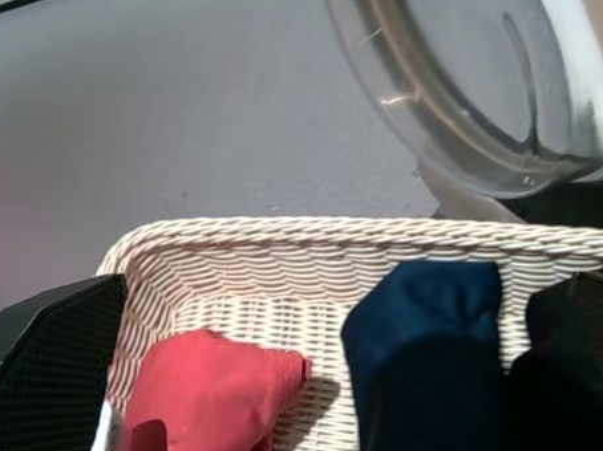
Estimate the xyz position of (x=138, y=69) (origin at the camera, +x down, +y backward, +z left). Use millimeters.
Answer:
(-434, -1454, 452)

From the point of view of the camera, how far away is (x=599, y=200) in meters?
0.377

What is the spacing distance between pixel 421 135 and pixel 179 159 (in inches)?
30.82

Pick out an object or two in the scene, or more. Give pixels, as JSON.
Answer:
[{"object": "glass porthole door", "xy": [519, 44]}]

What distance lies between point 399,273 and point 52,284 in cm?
89.0

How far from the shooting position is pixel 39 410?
0.071 m

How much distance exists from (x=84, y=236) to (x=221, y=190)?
313 millimetres

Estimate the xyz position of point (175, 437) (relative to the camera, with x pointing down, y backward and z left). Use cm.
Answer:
(11.1, -26.8, 6.6)

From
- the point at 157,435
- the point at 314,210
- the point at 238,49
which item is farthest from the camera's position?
the point at 238,49

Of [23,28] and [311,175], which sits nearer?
[311,175]

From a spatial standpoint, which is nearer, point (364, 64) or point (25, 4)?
point (364, 64)

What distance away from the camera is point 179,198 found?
41.04 inches

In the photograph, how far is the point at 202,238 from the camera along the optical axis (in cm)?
34.5

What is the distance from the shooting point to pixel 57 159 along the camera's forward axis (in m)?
1.298

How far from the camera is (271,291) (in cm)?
36.3

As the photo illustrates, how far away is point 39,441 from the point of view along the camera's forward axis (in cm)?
7.1

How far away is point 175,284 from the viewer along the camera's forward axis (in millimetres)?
365

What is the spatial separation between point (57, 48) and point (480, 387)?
1854mm
